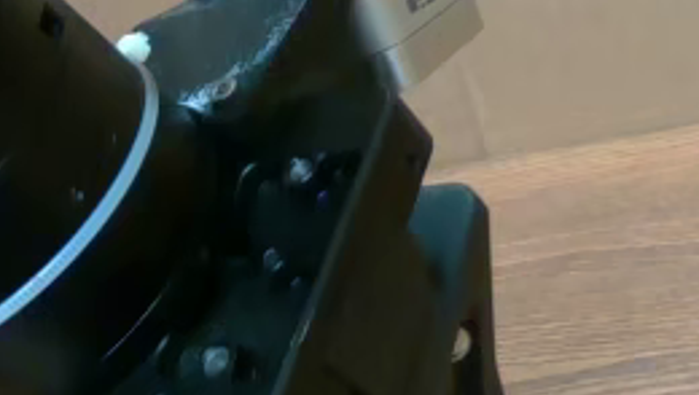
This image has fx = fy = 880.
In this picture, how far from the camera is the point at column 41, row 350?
Estimated at 12.2 centimeters.

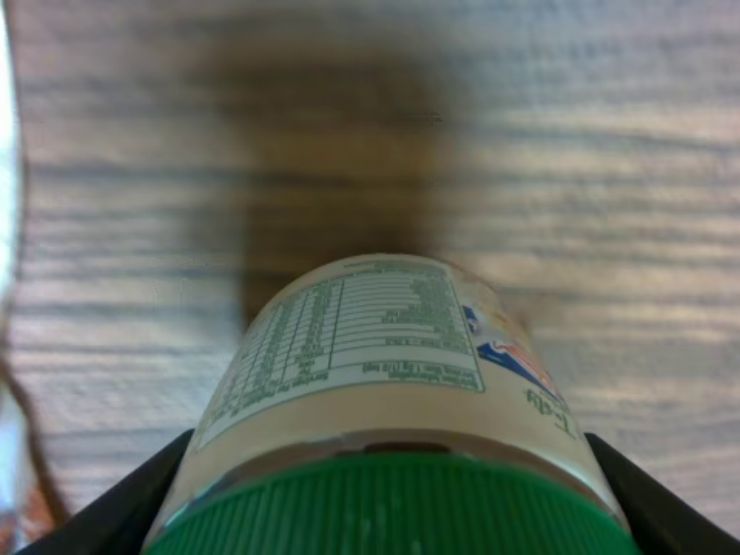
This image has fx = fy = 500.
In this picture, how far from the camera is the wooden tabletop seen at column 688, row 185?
Estimated at 10.2 centimeters.

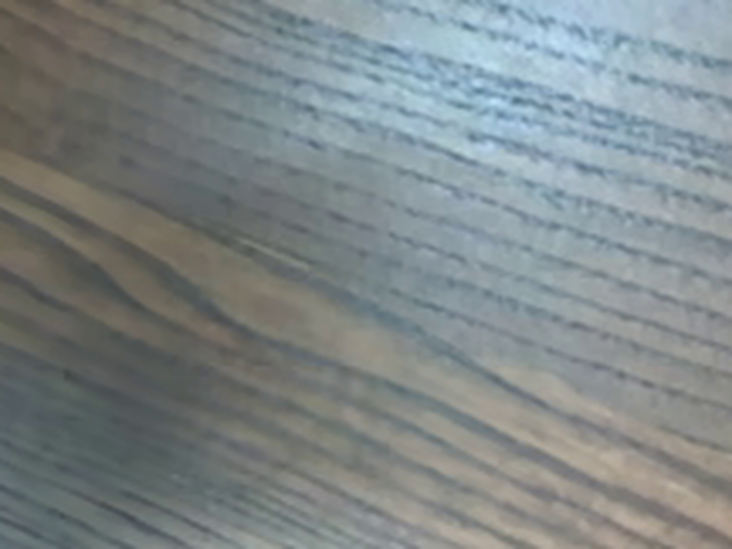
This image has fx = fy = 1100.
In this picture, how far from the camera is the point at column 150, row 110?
Estimated at 18.9 centimeters.

